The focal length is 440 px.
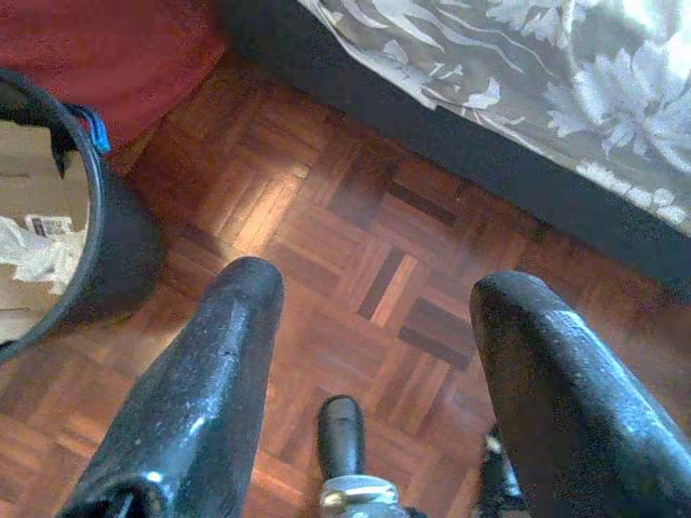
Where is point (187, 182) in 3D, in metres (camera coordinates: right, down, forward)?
(-0.261, -0.127, 0.718)

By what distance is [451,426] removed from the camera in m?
0.70

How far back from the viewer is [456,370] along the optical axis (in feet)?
2.34

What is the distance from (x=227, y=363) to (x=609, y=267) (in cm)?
83.4

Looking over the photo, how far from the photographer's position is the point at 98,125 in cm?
42.8

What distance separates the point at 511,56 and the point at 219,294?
47.9cm

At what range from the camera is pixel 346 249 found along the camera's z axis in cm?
72.4

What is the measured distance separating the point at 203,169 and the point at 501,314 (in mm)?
707

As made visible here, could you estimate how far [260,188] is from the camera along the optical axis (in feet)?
2.38

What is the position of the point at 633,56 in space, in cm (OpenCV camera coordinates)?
(25.6, -18.2, 38.6)

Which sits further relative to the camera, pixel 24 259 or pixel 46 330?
pixel 24 259

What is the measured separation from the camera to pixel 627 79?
16.09 inches

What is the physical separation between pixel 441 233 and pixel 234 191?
0.35 m

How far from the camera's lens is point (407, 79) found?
556 mm

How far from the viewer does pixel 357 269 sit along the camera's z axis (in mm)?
722

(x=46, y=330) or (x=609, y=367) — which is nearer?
(x=609, y=367)

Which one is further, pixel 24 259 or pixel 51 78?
pixel 24 259
